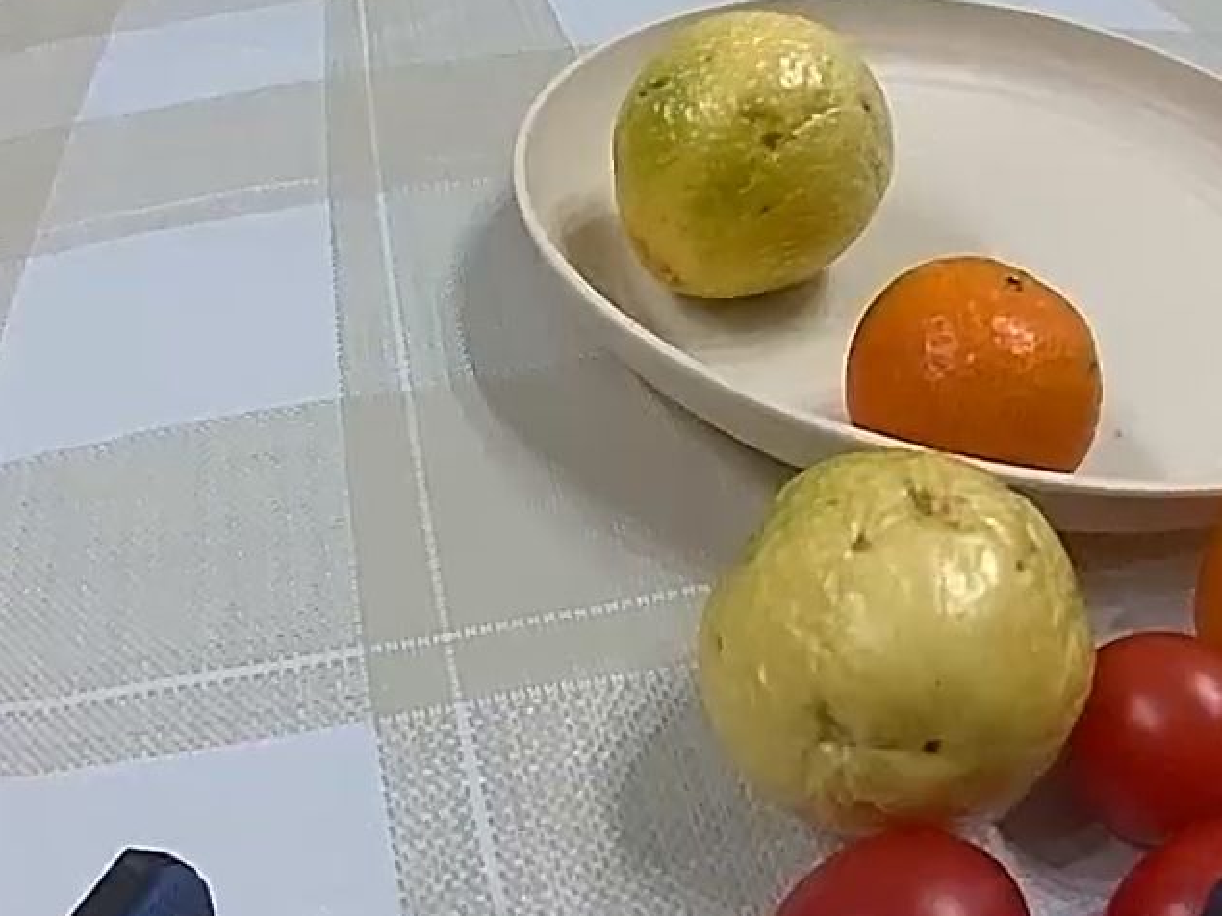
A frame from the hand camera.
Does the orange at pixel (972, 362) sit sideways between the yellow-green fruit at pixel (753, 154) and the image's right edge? yes
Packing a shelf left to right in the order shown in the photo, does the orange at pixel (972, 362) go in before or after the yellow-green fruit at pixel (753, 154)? after
